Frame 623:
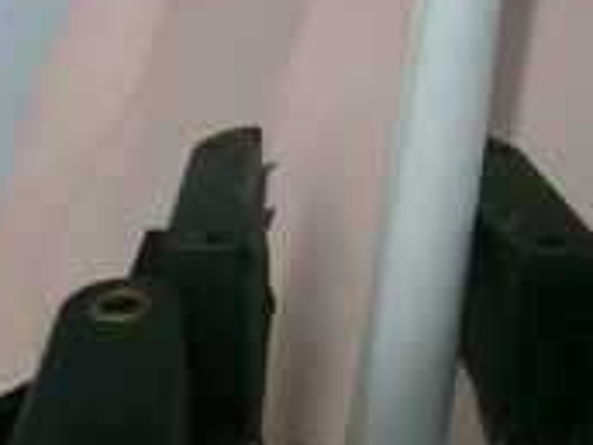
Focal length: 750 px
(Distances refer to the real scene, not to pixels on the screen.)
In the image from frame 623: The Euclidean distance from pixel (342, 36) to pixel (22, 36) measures 217 millimeters.
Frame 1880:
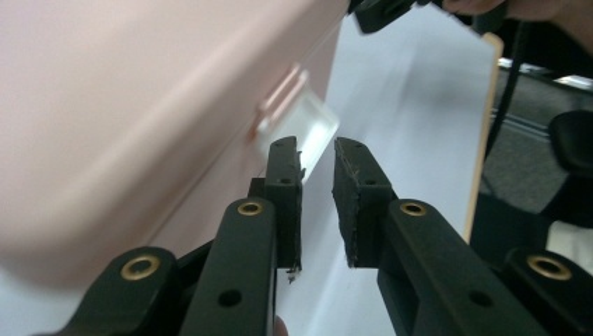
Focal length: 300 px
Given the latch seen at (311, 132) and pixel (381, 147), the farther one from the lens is pixel (381, 147).
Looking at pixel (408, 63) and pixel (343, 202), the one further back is pixel (408, 63).
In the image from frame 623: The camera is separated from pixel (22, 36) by 326 millimeters.
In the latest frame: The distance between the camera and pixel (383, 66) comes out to 360 millimeters.
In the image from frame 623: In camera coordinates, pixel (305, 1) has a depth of 162 millimeters.
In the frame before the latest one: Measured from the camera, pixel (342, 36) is 158 millimeters away.
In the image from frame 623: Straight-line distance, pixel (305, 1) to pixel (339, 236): 54 millimeters.
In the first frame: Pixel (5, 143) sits 313 millimeters from the camera.
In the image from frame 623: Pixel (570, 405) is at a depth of 82 millimeters.
